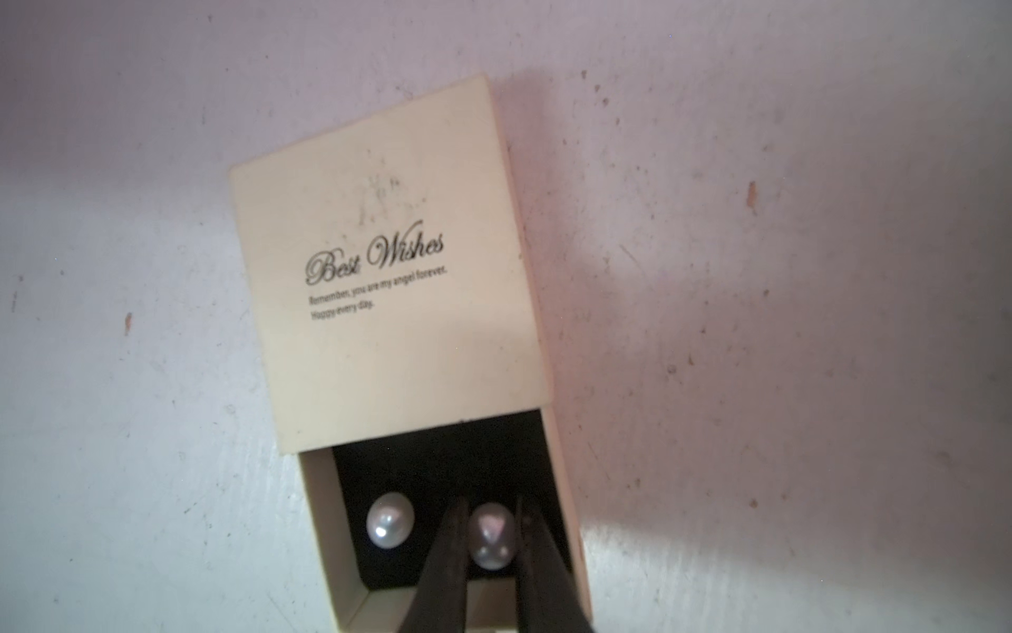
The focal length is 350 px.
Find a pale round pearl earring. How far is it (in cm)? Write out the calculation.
Position in the image: (391, 512)
Edge pixels: (366, 520), (414, 520)
Span in pixels = 414 - 366 = 48 px
Real span ≈ 1.4 cm
Distance = focal length × real span / span in pixels = 350 × 1.4 / 48 = 10.2 cm
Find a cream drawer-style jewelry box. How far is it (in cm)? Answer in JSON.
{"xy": [395, 306], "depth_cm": 9.9}
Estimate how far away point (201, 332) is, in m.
0.14
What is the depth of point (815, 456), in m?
0.11
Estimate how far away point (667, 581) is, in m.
0.12
